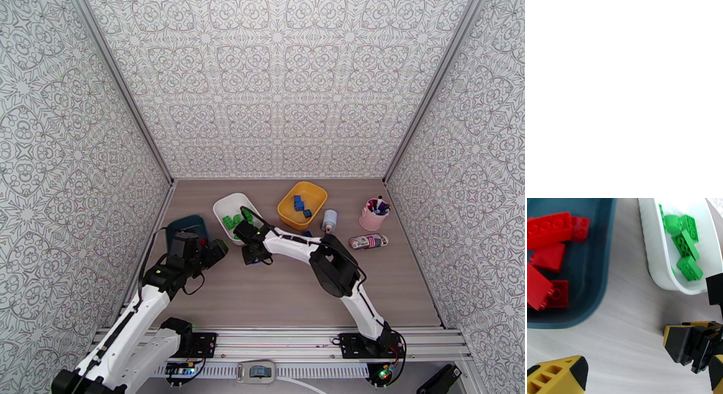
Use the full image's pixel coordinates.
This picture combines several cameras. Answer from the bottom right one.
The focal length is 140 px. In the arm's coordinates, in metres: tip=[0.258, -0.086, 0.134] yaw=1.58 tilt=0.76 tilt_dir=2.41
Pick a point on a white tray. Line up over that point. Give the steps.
White tray: pixel (656, 266)
Where the gripper would land: (597, 336)
Gap right in the picture ≈ 0.079 m
Gap up in the picture ≈ 0.104 m
Picture right, in the arm's axes = (cos(yaw), sin(yaw)) = (cos(1.58), sin(1.58)) = (-0.009, 1.000)
Picture up, in the arm's axes = (-sin(yaw), cos(yaw)) = (-1.000, -0.009)
Move = gap right · picture right + gap up · picture up = 0.079 · (-0.009, 1.000) + 0.104 · (-1.000, -0.009) = (-0.105, 0.078) m
New position = tip + move = (0.258, -0.086) + (-0.105, 0.078) = (0.153, -0.008) m
Distance to move = √((-0.105)² + 0.078²) = 0.131 m
Lined up already (within 0.02 m)? 0.131 ≥ 0.02, so no
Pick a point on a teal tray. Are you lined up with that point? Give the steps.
Teal tray: pixel (588, 266)
Where the gripper would land: (597, 336)
Gap right in the picture ≈ -0.017 m
Gap up in the picture ≈ 0.098 m
Picture right, in the arm's axes = (cos(yaw), sin(yaw)) = (cos(1.58), sin(1.58)) = (-0.009, 1.000)
Picture up, in the arm's axes = (-sin(yaw), cos(yaw)) = (-1.000, -0.009)
Move = gap right · picture right + gap up · picture up = -0.017 · (-0.009, 1.000) + 0.098 · (-1.000, -0.009) = (-0.098, -0.018) m
New position = tip + move = (0.258, -0.086) + (-0.098, -0.018) = (0.160, -0.104) m
Distance to move = √((-0.098)² + (-0.018)²) = 0.100 m
Lined up (within 0.02 m)? 0.100 ≥ 0.02, so no
